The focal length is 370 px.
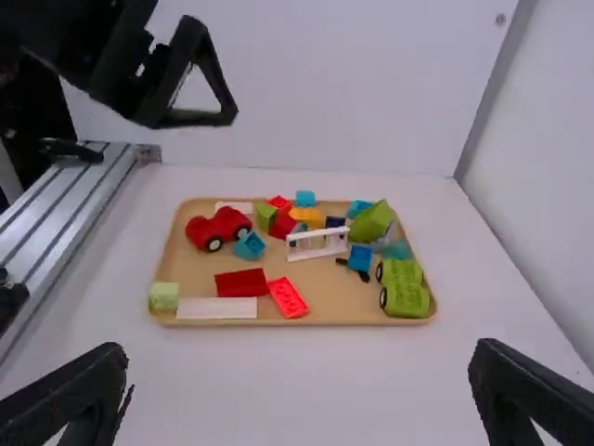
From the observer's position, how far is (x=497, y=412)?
3.27 inches

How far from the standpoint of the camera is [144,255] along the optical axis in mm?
535

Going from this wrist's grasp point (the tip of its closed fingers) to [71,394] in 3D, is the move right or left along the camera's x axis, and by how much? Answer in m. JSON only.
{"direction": "left", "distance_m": 0.047}

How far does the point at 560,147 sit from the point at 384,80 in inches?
12.07

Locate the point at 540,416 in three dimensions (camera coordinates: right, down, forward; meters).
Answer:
(0.046, 0.036, 0.068)

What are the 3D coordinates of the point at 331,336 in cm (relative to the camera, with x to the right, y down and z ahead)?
(4.1, 13.5, 44.9)

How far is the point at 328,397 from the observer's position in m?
0.39

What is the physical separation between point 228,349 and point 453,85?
0.61 metres

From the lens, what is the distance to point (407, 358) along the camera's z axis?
0.43 meters

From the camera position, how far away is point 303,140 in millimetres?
737

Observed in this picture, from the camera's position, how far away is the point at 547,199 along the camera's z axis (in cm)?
55.6

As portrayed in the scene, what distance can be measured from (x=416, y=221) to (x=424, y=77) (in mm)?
267

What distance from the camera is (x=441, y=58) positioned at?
649 millimetres

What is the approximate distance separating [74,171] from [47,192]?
0.233 feet

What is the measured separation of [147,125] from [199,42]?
0.179ft

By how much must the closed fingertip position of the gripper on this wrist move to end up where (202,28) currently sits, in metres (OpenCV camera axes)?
(-0.053, -0.144, 0.103)

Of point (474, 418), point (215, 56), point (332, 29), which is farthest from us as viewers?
point (332, 29)

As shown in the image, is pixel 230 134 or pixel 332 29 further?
pixel 230 134

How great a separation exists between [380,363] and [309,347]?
0.276 feet

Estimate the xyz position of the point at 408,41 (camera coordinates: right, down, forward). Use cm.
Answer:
(19.3, -32.5, 63.1)

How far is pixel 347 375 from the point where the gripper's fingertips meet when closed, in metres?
0.34

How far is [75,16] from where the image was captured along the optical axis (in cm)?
18.8

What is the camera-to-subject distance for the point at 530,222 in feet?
1.93

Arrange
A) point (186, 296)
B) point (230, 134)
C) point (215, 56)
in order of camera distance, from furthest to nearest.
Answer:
point (230, 134), point (186, 296), point (215, 56)

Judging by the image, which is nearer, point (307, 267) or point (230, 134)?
point (307, 267)

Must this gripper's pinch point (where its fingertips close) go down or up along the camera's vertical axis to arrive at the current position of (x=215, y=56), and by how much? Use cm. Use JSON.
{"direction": "up", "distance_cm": 13.9}
